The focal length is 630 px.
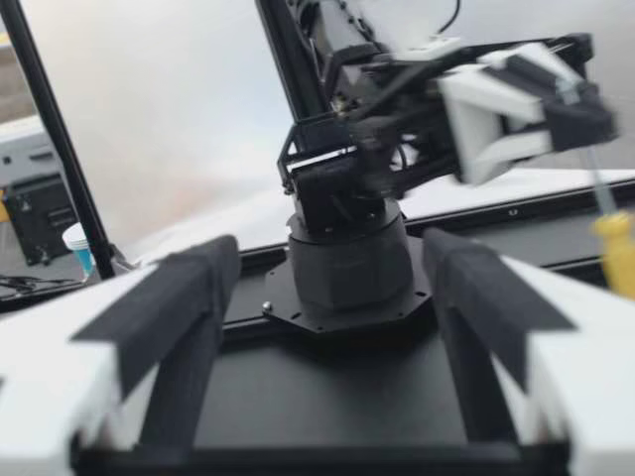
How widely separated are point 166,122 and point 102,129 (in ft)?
0.25

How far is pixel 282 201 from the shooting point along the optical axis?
851 millimetres

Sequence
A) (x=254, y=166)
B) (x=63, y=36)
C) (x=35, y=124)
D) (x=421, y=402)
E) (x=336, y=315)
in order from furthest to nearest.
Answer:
(x=35, y=124) > (x=254, y=166) > (x=63, y=36) > (x=336, y=315) > (x=421, y=402)

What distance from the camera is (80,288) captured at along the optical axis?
823 millimetres

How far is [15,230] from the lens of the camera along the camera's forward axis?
296.5 cm

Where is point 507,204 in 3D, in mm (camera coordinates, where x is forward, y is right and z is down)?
(822, 251, -56)

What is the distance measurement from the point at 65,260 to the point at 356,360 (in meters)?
2.69

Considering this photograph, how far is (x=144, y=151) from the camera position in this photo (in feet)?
2.60

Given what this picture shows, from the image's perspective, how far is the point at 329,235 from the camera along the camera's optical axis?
614 mm

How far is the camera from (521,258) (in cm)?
71.8

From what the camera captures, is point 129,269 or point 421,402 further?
point 129,269

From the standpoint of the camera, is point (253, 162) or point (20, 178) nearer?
point (253, 162)

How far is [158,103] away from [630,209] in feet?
1.95

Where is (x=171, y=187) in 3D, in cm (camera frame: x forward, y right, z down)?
(81.9, -18.6, -7.7)

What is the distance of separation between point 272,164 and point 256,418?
15.14 inches

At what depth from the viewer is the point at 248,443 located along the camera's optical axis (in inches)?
20.25

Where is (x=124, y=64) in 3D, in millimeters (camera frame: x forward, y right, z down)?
(745, -224, -216)

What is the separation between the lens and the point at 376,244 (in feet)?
2.02

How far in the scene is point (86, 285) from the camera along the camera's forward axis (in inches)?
32.34

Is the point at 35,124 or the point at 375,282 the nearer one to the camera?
the point at 375,282

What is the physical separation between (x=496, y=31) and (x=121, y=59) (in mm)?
451

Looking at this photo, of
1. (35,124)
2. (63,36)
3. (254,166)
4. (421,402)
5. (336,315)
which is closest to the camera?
(421,402)

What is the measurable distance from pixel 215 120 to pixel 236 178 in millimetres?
80
